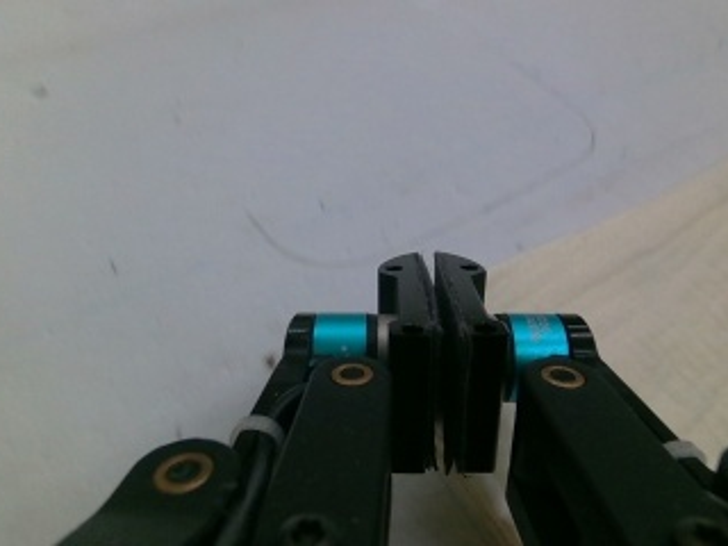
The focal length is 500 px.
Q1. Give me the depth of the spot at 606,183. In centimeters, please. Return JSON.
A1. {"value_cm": 18.2}

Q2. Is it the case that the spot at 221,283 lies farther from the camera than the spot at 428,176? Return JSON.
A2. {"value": false}

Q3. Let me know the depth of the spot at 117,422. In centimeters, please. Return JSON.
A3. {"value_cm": 11.9}

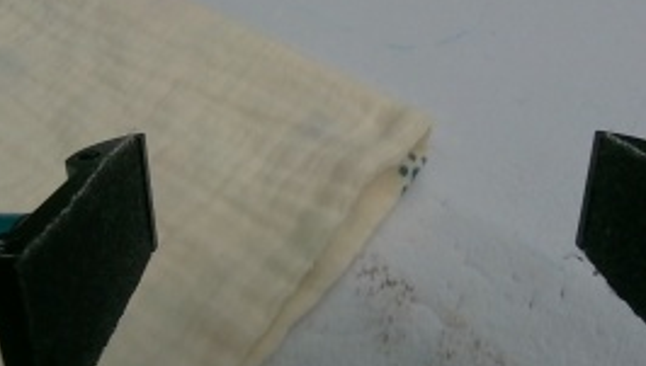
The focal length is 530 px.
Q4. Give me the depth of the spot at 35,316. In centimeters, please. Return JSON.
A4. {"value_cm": 6.4}

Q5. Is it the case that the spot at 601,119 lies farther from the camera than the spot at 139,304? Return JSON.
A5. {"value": true}

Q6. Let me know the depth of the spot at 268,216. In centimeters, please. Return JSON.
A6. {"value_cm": 16.5}

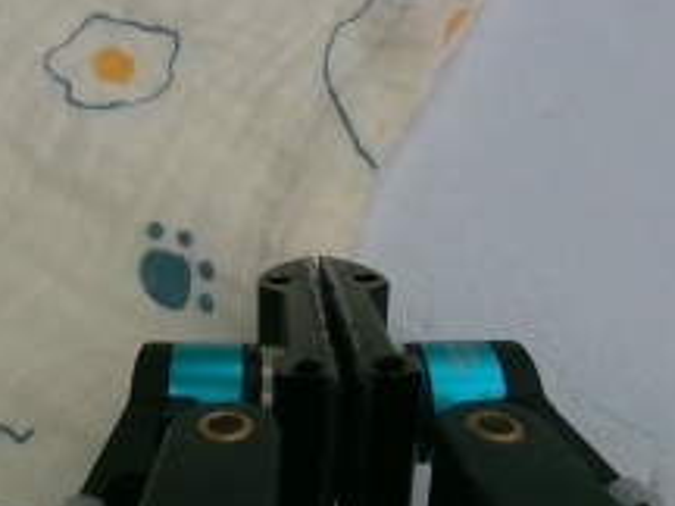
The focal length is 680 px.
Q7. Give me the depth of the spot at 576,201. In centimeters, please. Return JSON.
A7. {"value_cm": 13.8}

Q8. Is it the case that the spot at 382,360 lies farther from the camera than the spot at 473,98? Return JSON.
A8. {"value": false}

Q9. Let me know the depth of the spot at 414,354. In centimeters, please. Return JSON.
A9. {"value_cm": 7.8}

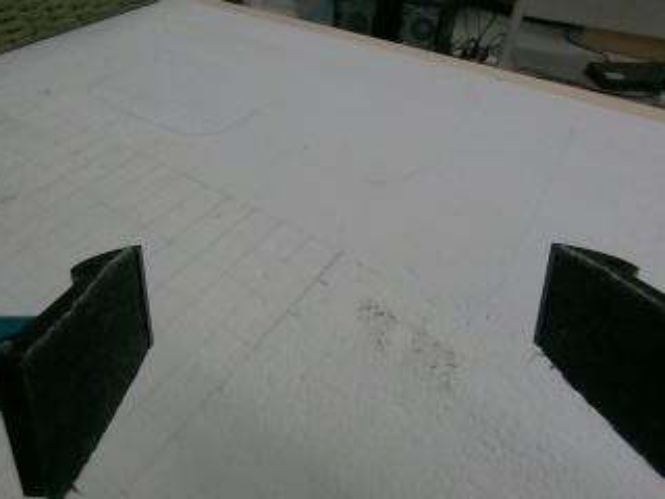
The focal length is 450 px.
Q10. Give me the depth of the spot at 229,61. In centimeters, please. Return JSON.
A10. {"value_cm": 40.4}

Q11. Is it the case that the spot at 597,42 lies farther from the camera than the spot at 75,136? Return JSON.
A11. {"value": true}

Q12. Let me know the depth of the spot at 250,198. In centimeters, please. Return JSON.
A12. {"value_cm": 26.3}

